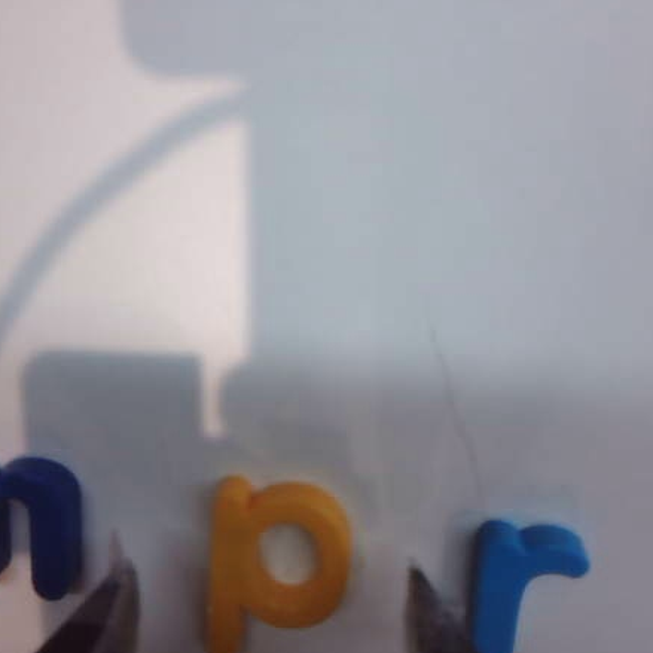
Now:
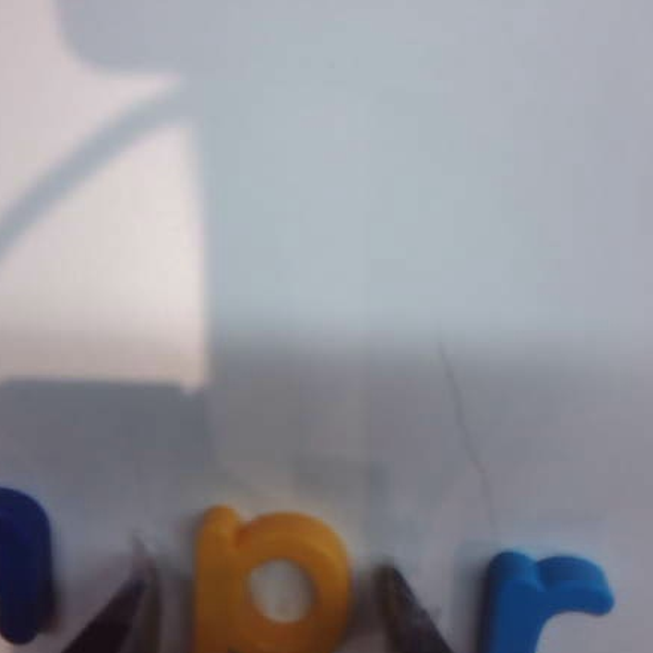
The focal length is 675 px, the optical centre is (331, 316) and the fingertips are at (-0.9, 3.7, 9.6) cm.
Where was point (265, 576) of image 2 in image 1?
[274, 538]
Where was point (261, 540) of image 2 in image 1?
[271, 506]
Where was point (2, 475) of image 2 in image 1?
[38, 446]
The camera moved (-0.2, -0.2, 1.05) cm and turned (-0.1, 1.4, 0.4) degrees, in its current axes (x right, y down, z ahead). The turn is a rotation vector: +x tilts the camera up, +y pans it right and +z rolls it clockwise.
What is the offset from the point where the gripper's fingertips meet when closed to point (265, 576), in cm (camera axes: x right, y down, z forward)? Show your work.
Same point in image 1: (274, 538)
Lens distortion: small
Corrected for the turn = (274, 538) rotated by (0.1, -1.4, -0.4) degrees = (259, 538)
Disparity in y = 538 - 576 = -38 px
Pixels from centre = 538 - 316 = 222 px
Depth = (focal length * move down - pixels from centre * move ahead) / disparity = (675 * (-0.2) - 222 * 1.05) / (-38) = (-135 - 233.1) / (-38) = -368.1 / (-38) = 9.7 cm
Right of the camera = (x - centre x) * depth / focal length = (265 - 331) * 9.7 / 675 = -0.9 cm
Down from the camera = (y - centre y) * depth / focal length = (576 - 316) * 9.7 / 675 = 3.7 cm
From the fingertips = (right, down, depth) - fingertips = (-0.9, 3.7, 9.7) - (-0.9, 3.7, 9.6) = (0.0, 0.0, 0.1) cm
If I closed now, would that point be between the fingertips? yes
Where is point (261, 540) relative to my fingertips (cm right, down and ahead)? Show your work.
Same point in image 1: (271, 506)
Lens distortion: small
Corrected for the turn = (271, 506) rotated by (0.1, -1.4, -0.4) degrees = (256, 506)
Disparity in y = 506 - 540 = -34 px
Pixels from centre = 506 - 316 = 190 px
Depth = (focal length * move down - pixels from centre * move ahead) / disparity = (675 * (-0.2) - 190 * 1.05) / (-34) = (-135 - 199.5) / (-34) = -334.5 / (-34) = 9.8 cm
Right of the camera = (x - centre x) * depth / focal length = (261 - 331) * 9.8 / 675 = -1.0 cm
Down from the camera = (y - centre y) * depth / focal length = (540 - 316) * 9.8 / 675 = 3.3 cm
From the fingertips = (right, down, depth) - fingertips = (-1.0, 3.3, 9.8) - (-0.9, 3.7, 9.6) = (-0.1, -0.4, 0.2) cm
If I closed now, would that point be between the fingertips? yes
